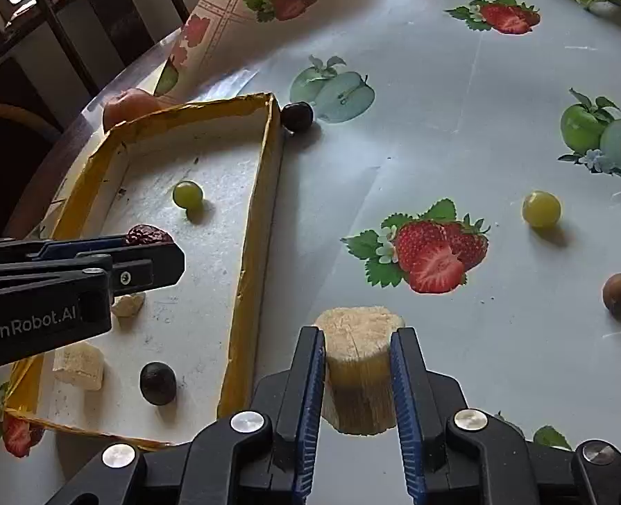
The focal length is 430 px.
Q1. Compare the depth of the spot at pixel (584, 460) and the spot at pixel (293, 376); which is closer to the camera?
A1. spot at pixel (584, 460)

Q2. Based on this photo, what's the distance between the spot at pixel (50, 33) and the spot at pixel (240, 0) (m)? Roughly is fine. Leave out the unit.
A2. 0.95

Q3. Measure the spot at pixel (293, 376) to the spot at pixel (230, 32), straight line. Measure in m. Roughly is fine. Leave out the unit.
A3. 0.48

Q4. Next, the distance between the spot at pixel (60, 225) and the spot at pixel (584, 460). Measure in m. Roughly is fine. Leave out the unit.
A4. 0.39

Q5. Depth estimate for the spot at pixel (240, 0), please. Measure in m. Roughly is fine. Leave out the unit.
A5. 0.46

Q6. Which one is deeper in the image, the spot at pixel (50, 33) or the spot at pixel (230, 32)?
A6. spot at pixel (50, 33)

